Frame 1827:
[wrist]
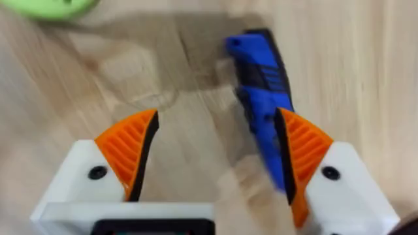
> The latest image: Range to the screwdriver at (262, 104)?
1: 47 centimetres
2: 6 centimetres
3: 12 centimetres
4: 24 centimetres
4
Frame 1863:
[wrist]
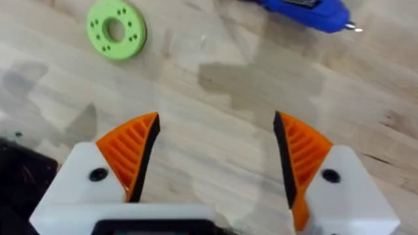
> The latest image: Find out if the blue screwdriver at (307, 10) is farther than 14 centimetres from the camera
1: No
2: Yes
2
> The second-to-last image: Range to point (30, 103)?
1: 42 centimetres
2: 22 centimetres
2
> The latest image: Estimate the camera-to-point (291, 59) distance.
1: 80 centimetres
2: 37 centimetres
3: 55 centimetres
2
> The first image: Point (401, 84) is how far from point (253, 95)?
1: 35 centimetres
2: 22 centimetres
2
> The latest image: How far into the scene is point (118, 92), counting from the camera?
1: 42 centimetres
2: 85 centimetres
1
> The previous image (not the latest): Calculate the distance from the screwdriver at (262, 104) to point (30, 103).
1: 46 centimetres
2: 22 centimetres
2
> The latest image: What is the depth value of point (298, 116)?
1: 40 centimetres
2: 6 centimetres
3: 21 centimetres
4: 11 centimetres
1
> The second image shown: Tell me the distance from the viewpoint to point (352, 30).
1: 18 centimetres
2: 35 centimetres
2
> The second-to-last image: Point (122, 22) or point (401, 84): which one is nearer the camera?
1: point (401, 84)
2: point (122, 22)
2
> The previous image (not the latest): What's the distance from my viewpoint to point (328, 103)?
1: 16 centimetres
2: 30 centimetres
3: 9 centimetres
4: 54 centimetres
2
